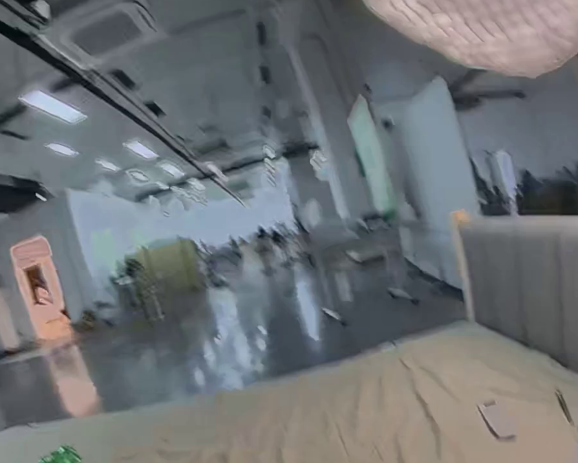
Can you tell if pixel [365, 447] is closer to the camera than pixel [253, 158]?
Yes
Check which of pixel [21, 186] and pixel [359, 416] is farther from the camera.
pixel [21, 186]
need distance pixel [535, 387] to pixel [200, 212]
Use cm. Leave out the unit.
740.8
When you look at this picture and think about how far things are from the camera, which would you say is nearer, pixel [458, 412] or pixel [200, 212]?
pixel [458, 412]
